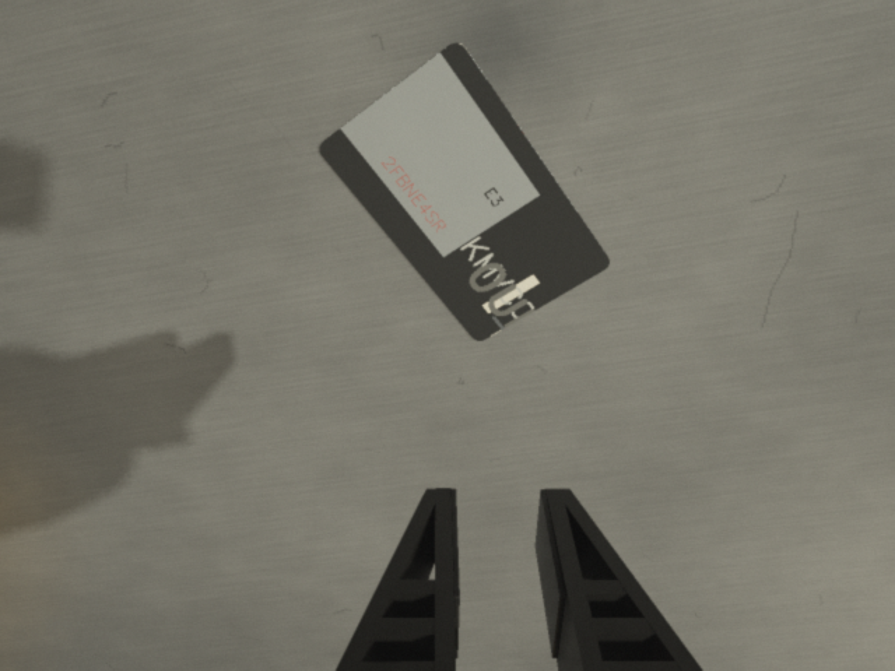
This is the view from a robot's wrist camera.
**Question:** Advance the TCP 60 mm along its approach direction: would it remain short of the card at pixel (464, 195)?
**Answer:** yes

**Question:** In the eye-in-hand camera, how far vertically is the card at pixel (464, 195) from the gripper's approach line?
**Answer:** 6 mm up

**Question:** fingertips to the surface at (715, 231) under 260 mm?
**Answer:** yes

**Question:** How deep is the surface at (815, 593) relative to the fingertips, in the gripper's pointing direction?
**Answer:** 137 mm

